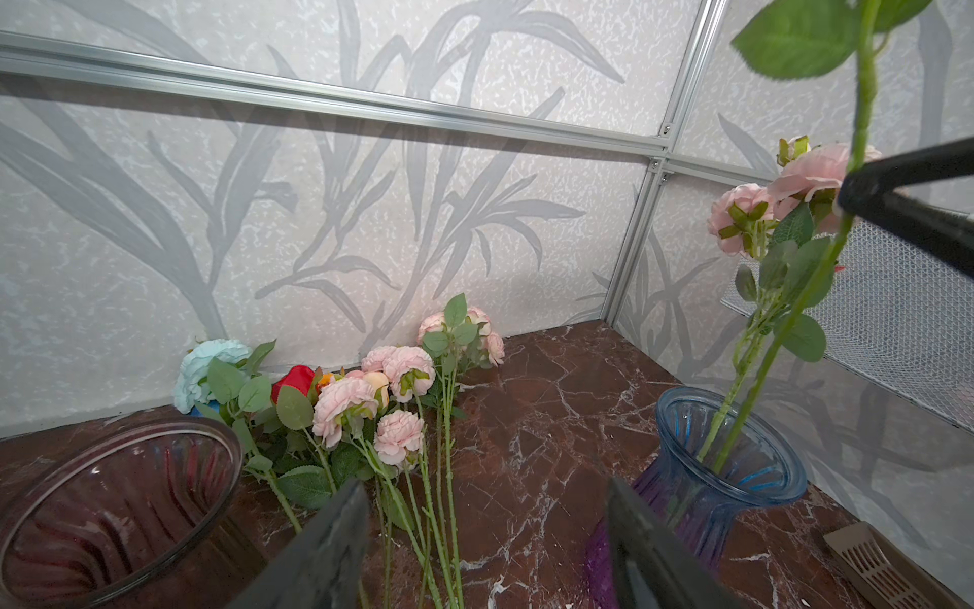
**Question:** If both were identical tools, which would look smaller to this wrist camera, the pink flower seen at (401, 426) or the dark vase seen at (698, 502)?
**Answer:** the pink flower

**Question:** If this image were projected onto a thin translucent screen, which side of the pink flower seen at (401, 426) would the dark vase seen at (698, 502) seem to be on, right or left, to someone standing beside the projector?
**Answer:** right

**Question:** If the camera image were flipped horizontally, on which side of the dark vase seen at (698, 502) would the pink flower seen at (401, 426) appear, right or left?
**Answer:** right

